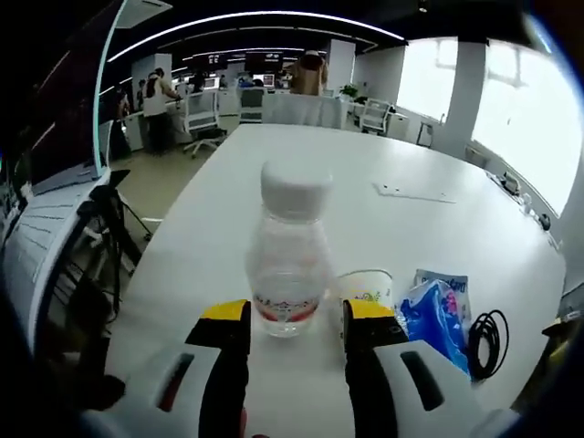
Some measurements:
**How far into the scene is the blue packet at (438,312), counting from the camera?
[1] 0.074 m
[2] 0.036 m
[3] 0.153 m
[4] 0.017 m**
3

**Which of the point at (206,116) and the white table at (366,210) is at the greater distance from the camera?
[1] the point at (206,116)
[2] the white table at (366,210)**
1

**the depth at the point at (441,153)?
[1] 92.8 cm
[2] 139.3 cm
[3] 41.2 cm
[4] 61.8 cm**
1

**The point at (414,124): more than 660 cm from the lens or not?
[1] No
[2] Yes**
1

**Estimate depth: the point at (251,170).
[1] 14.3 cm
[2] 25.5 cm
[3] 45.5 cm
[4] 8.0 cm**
3

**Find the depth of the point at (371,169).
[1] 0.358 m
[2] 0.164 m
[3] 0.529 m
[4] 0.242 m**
3

